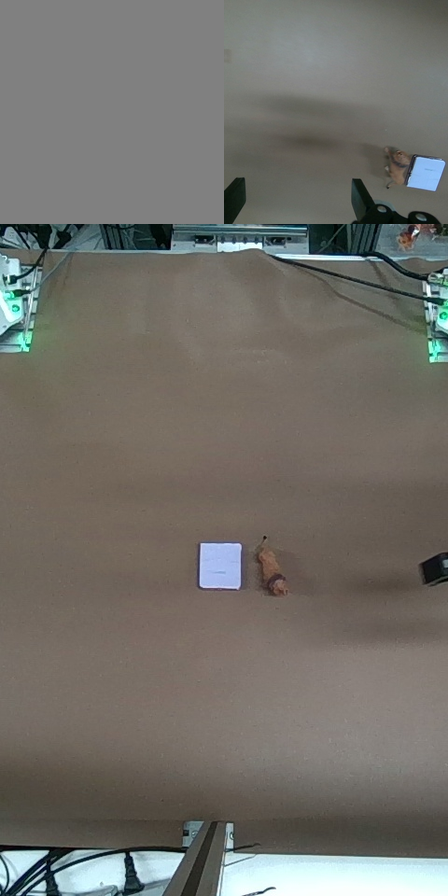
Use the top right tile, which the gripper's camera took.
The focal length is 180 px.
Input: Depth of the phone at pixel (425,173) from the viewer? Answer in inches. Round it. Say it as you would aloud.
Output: seventeen inches
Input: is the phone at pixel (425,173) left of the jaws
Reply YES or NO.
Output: NO
